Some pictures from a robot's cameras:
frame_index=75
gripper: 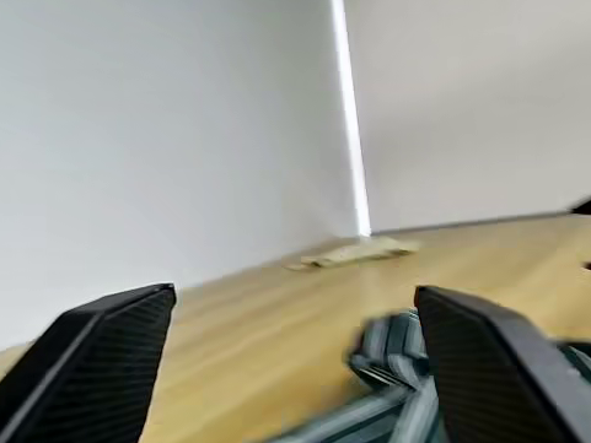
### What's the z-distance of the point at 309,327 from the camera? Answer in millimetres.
roughly 449 millimeters

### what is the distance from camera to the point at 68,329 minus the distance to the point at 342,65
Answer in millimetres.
roughly -1027 millimeters

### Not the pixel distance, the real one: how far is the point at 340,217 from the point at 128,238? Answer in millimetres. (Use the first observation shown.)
roughly 597 millimeters

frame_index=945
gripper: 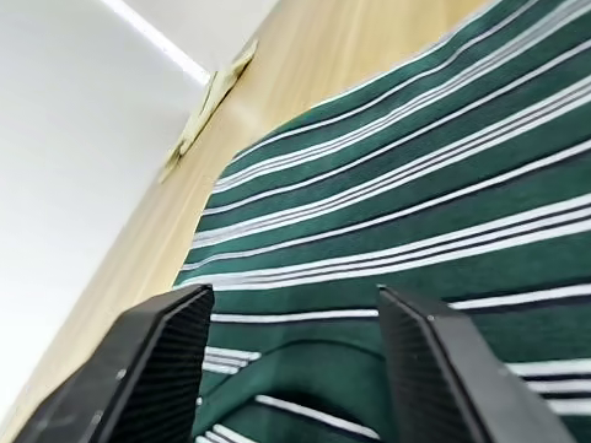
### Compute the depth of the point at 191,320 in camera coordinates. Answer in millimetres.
roughly 81 millimeters

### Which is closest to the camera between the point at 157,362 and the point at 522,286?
the point at 157,362

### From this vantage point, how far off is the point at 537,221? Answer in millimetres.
roughly 103 millimeters

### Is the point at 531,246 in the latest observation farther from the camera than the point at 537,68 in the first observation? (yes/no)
no

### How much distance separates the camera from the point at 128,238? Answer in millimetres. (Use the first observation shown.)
roughly 684 millimeters

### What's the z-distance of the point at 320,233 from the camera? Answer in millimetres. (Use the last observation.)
roughly 180 millimeters

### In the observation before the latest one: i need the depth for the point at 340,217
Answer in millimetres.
roughly 1083 millimeters

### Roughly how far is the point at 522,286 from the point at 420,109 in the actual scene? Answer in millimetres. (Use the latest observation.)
roughly 104 millimeters

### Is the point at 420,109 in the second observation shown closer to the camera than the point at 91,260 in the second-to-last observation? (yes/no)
yes

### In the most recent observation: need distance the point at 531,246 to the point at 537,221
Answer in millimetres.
roughly 8 millimeters

